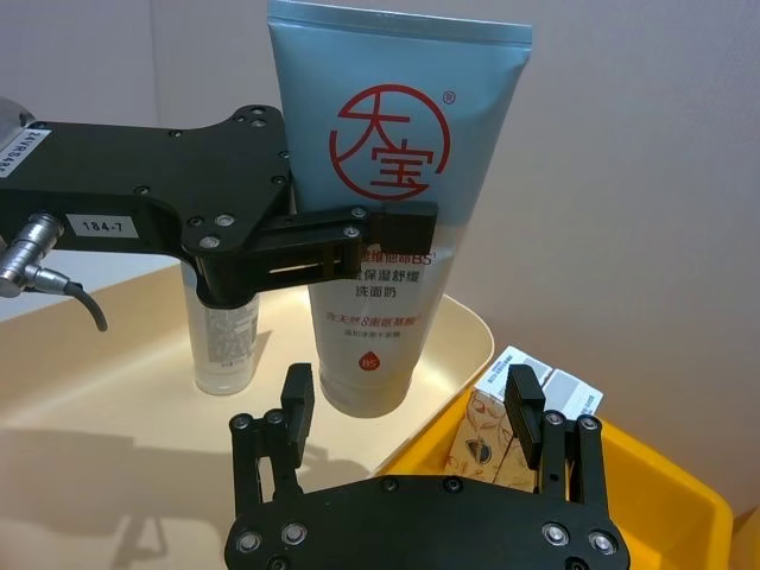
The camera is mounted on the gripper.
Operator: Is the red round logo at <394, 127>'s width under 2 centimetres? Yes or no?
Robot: No
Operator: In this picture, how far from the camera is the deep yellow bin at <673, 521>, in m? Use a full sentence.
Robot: The camera sees the deep yellow bin at <673, 521> at a depth of 0.322 metres.
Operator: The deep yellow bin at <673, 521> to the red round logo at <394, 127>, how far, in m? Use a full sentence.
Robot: In the real scene, the deep yellow bin at <673, 521> and the red round logo at <394, 127> are separated by 0.343 metres, point to point.
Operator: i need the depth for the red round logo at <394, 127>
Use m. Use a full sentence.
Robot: Along the camera's viewing axis, the red round logo at <394, 127> is 0.142 metres out.
